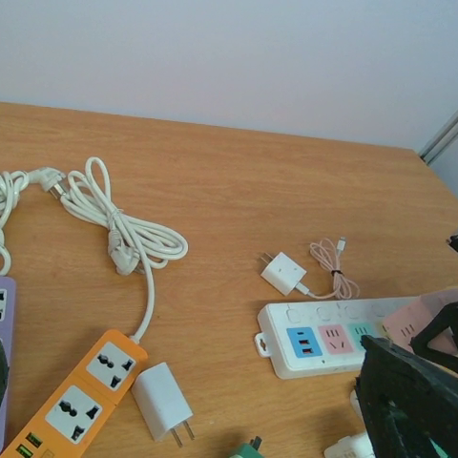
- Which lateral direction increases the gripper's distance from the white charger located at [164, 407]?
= right
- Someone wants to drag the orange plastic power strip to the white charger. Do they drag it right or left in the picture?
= right
